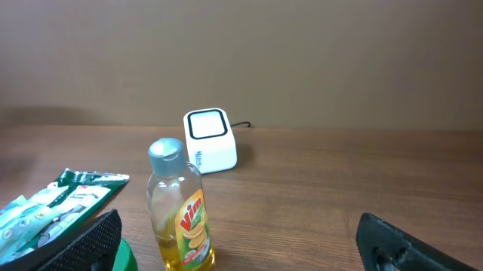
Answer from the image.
the white barcode scanner @ <210, 141> or the green packet @ <52, 199> closer to end-of-arm tool: The white barcode scanner
the Vim bottle @ <181, 218> left/right of gripper: Left
gripper advance to level with the Vim bottle @ <181, 218>: 4.1 inches
